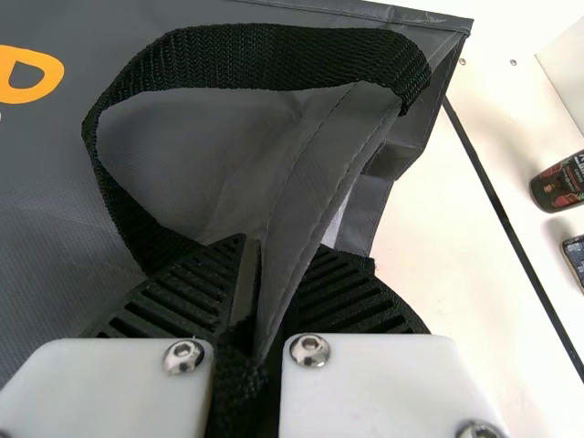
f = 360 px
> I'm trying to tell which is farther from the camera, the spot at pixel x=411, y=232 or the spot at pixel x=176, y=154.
spot at pixel x=411, y=232
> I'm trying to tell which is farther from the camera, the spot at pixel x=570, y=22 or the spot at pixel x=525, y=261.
spot at pixel x=570, y=22
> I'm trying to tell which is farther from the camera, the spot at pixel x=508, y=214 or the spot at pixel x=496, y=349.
spot at pixel x=508, y=214
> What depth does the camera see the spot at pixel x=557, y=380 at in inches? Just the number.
16.4
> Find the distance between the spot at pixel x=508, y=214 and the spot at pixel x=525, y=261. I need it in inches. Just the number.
2.6
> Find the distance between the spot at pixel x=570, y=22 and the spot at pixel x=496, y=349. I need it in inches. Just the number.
23.4
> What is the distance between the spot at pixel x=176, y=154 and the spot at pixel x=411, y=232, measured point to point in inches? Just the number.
12.1
